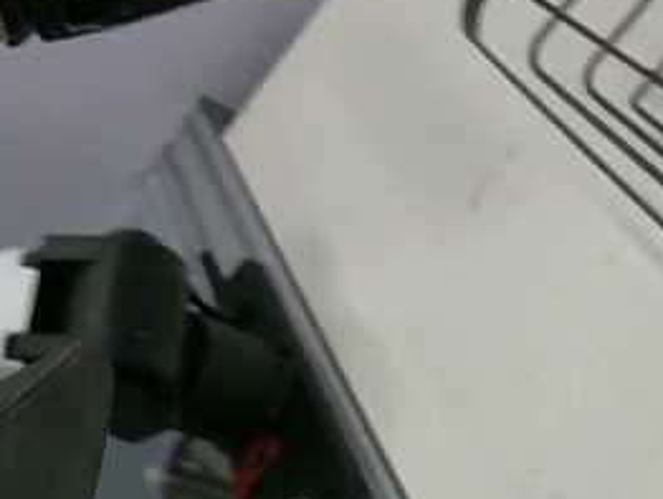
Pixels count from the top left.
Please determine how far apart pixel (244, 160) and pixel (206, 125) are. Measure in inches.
2.5

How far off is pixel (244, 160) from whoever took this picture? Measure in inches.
28.0

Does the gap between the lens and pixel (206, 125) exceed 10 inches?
Yes.

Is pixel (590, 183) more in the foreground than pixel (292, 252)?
Yes.

